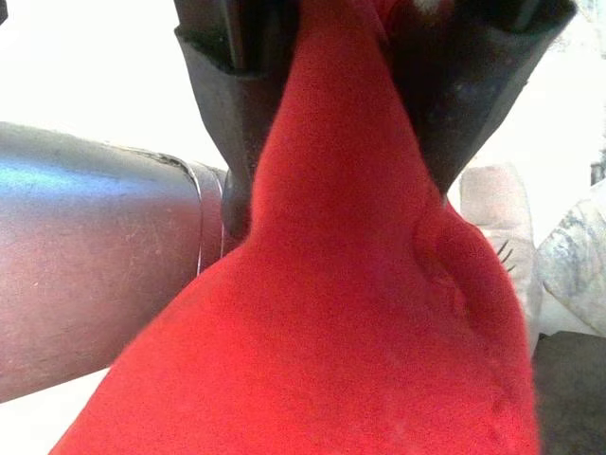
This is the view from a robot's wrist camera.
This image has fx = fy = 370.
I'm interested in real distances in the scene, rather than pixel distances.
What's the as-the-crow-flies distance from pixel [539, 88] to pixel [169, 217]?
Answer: Between pixel [539, 88] and pixel [169, 217], the distance is 27.3 in.
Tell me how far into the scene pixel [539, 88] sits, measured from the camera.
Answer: The depth of pixel [539, 88] is 24.2 in.
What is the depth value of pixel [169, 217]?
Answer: Looking through the camera, pixel [169, 217] is about 5.0 in away.
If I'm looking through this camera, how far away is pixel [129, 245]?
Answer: The z-distance from the camera to pixel [129, 245] is 4.7 in.
